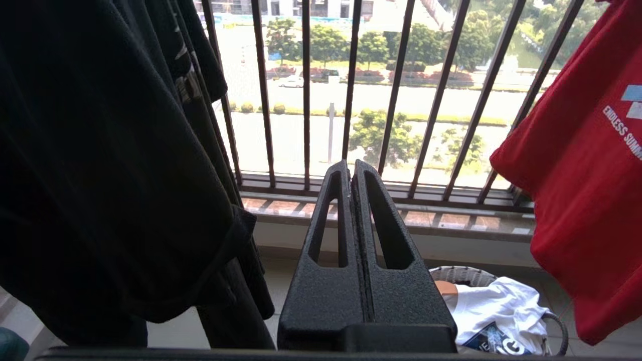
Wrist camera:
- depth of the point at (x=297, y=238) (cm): 127
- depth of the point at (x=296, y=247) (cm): 131
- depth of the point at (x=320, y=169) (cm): 121
